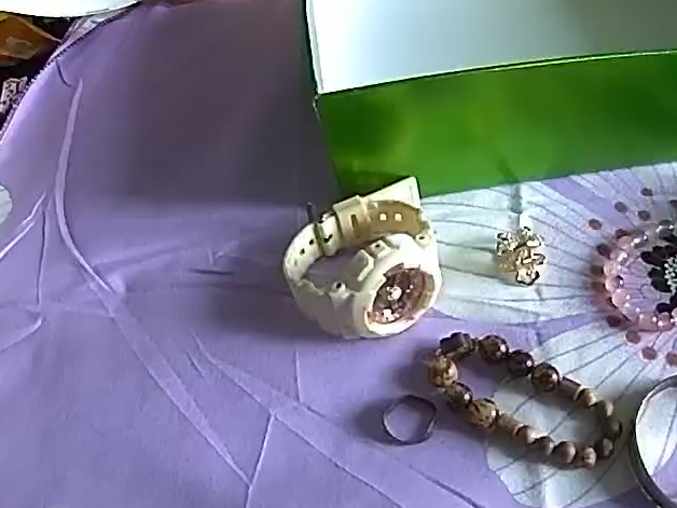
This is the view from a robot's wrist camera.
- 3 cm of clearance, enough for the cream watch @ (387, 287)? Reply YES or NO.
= NO
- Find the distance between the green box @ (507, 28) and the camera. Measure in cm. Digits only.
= 36.6
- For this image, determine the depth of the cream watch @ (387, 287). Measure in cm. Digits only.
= 25.8
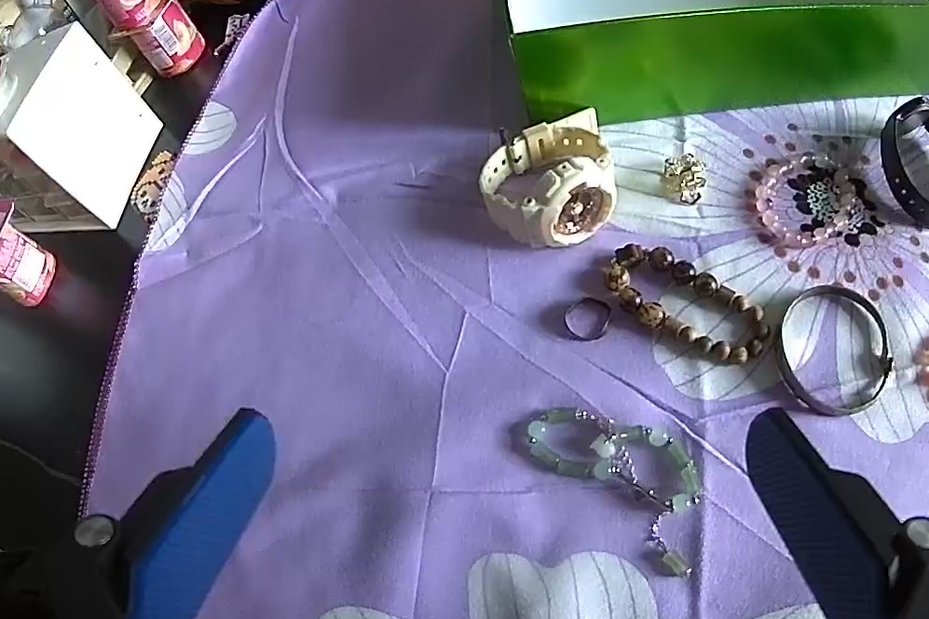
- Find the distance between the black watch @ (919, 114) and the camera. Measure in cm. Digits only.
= 25.0
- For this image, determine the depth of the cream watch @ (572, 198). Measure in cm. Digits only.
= 25.5
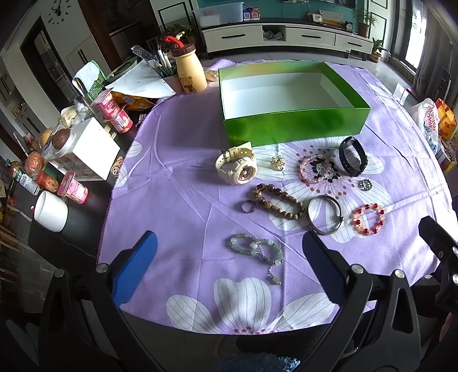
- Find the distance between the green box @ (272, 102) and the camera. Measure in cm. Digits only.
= 36.1
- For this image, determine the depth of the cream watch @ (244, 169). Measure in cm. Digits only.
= 25.9
